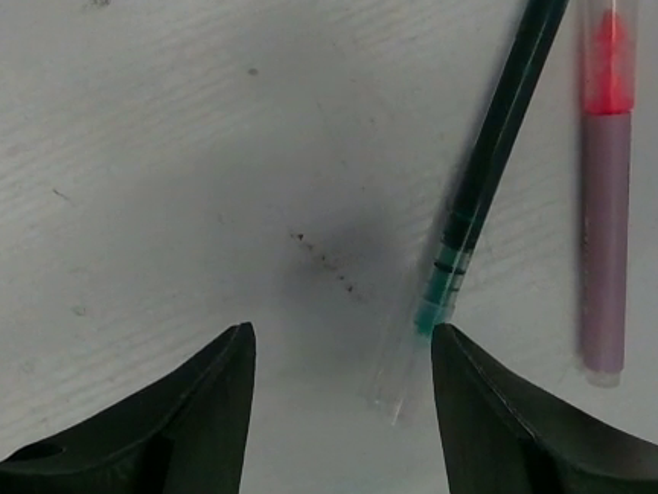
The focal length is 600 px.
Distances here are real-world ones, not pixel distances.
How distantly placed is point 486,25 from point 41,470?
14.0cm

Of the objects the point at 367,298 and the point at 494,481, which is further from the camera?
the point at 367,298

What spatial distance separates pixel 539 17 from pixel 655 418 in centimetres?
13.1

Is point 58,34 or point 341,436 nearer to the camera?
point 58,34

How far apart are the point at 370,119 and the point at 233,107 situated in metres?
0.036

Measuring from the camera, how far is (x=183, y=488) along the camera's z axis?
0.277 ft

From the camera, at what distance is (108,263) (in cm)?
16.7

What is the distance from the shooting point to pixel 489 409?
9.3 centimetres

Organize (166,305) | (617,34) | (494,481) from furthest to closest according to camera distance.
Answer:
(166,305)
(617,34)
(494,481)

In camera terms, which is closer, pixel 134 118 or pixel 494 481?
pixel 494 481

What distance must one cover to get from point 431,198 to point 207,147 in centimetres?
6.2

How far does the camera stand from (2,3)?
147mm

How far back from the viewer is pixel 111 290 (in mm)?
169

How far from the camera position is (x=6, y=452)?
0.182 meters

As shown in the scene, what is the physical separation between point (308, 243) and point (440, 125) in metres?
0.048

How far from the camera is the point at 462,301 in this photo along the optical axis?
6.90 inches

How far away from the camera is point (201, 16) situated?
0.492 ft

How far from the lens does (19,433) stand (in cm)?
18.1

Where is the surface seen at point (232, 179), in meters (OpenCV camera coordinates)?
(-0.026, -0.018, 0.162)

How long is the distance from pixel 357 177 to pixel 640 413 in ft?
0.393

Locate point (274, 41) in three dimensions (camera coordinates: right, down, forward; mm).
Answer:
(-14, -53, 153)

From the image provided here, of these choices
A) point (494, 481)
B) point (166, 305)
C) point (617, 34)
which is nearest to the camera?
point (494, 481)

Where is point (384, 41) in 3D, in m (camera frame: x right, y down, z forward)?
(0.014, -0.053, 0.154)
